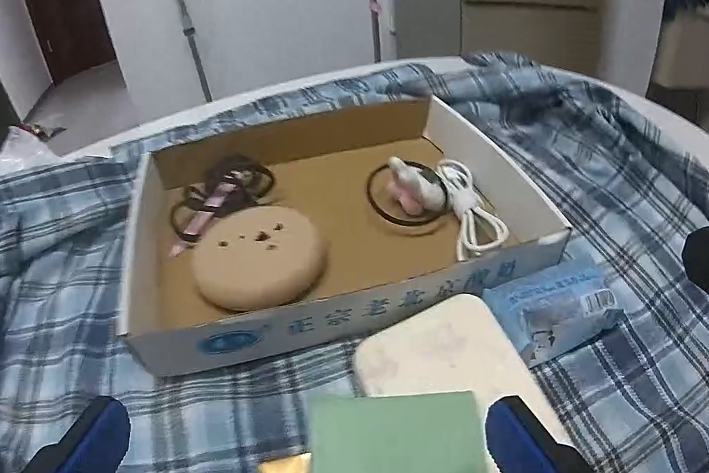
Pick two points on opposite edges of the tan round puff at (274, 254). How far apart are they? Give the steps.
True size ≈ 8.0 cm
Edges: (192, 275), (325, 242)
Size in the image = √((325 − 192)² + (275 − 242)²) = 137 px
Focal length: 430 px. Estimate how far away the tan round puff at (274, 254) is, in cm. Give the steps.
Depth = focal length × true size / size in the image = 430 × 8.0 / 137 = 25.1 cm
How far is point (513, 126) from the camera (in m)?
0.364
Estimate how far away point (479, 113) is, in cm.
36.2
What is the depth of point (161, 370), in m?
0.207
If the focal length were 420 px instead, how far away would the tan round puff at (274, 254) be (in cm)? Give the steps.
Depth = focal length × true size / size in the image = 420 × 8.0 / 137 = 24.5 cm
